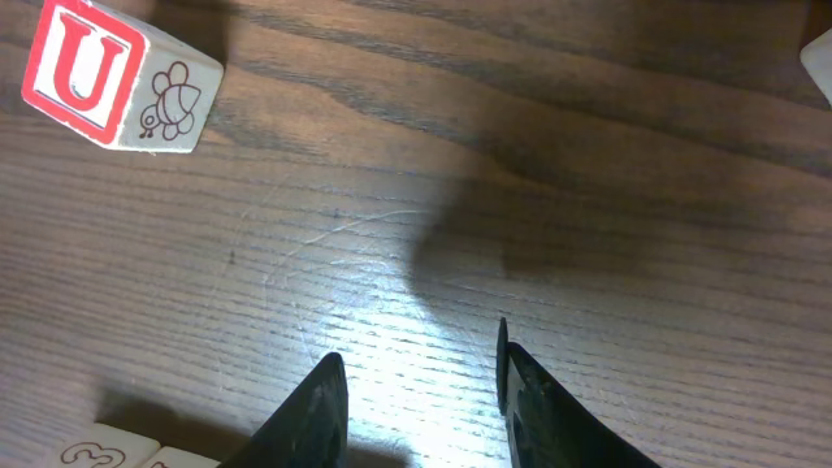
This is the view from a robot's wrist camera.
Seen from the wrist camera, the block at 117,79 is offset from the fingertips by 7.2 centimetres to the left.
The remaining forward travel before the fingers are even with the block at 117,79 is 3.5 centimetres.
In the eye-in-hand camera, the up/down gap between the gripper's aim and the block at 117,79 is 6.3 centimetres up.
